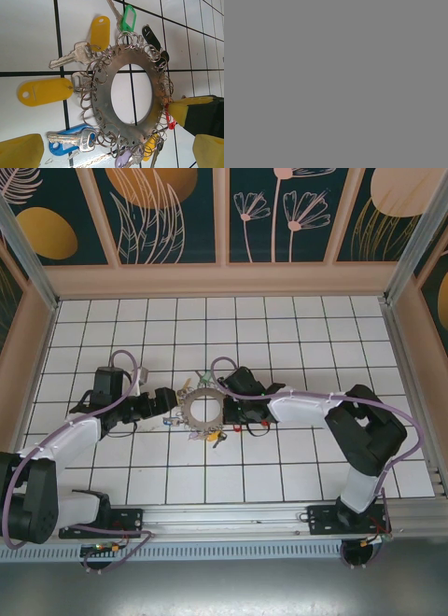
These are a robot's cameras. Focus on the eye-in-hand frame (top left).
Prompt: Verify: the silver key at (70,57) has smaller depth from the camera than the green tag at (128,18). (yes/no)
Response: Yes.

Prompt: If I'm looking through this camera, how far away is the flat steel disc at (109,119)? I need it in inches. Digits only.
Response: 7.3

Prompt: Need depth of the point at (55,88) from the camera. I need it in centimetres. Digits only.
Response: 14.8

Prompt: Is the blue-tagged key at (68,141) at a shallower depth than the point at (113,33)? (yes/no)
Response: Yes.

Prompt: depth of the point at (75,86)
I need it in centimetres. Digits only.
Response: 16.4

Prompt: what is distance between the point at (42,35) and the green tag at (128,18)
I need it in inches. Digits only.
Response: 5.0

